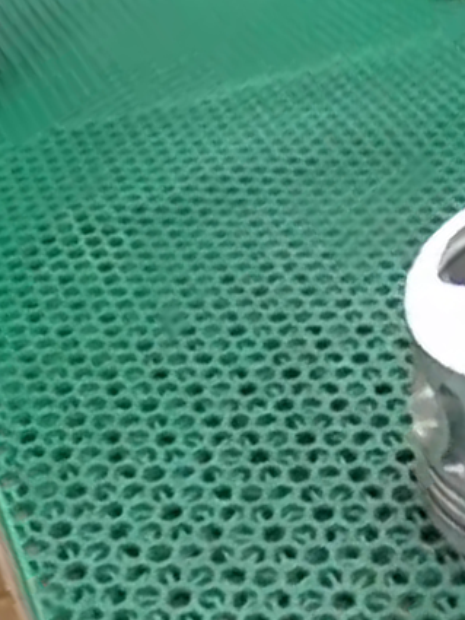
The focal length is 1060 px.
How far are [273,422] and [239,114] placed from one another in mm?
272

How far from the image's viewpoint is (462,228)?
38.1 centimetres

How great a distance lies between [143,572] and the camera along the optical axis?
0.39 metres

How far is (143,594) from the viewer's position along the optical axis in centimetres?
38.5

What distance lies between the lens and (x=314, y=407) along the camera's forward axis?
1.476 feet

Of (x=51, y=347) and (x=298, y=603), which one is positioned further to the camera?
(x=51, y=347)

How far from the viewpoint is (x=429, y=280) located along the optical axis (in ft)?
1.20

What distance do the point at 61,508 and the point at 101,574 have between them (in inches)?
1.54

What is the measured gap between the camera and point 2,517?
429 mm

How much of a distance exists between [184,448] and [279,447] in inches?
1.56

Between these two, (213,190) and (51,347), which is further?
(213,190)

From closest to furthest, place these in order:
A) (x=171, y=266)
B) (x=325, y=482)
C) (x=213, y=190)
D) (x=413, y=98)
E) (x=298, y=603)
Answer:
(x=298, y=603), (x=325, y=482), (x=171, y=266), (x=213, y=190), (x=413, y=98)

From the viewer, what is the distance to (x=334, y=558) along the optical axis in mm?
384

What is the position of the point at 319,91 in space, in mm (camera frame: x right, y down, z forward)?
(56, -136, 681)

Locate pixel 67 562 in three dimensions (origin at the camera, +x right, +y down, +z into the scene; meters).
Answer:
(-0.062, 0.095, 0.401)

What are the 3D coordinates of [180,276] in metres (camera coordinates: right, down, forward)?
(-0.026, -0.016, 0.546)

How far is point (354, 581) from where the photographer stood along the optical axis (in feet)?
1.23

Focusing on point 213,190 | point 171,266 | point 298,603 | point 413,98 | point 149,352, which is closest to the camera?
point 298,603

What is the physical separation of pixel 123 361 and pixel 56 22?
0.35 meters

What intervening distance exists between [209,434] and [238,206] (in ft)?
0.61

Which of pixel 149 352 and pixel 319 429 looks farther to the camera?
pixel 149 352

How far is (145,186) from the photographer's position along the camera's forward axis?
0.61 m
